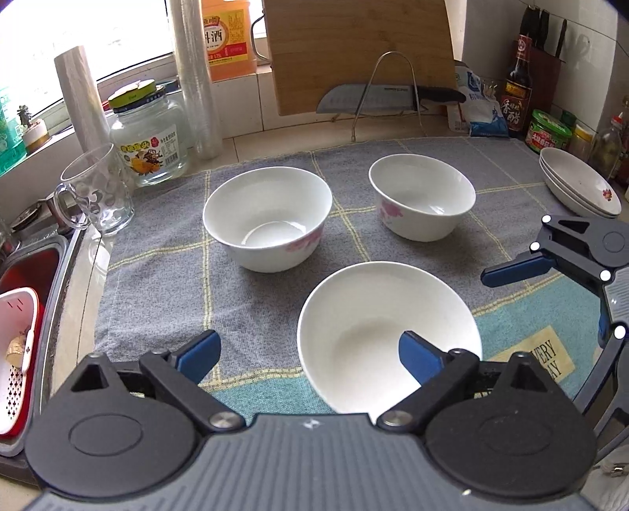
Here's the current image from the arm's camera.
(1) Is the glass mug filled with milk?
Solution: No, the glass mug is empty.
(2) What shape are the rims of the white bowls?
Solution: Round
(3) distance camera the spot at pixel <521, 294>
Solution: The spot at pixel <521, 294> sits about 23.3 cm away.
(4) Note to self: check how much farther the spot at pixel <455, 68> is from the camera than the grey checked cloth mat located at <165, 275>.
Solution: The spot at pixel <455, 68> sits 16.9 cm further back.
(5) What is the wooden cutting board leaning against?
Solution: The wall by the window
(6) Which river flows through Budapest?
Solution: The Danube
